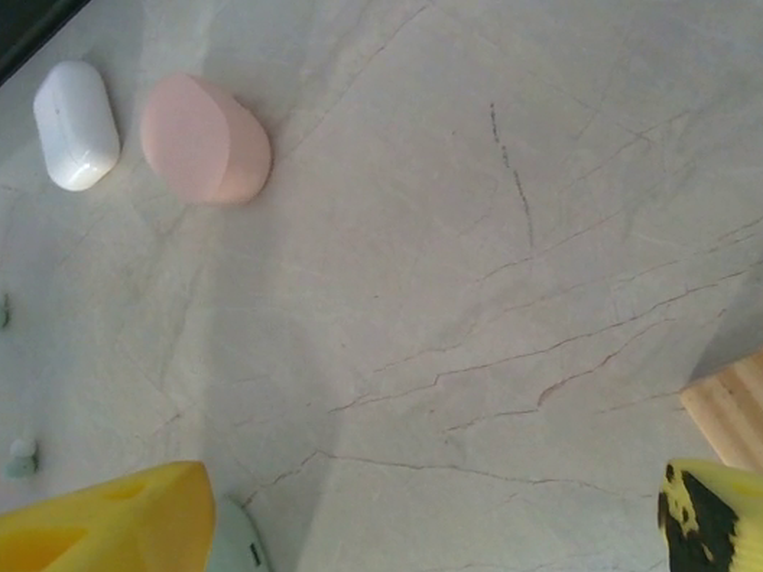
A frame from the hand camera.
With pixel columns counted from the left edge, is the centre column minus the pink case @ [205, 139]'s column positive or negative?
A) negative
B) positive
Answer:
B)
Should a rope on the pink case @ [205, 139] be pulled rightwards to centre it in the frame?
A) no
B) yes
Answer:
B)
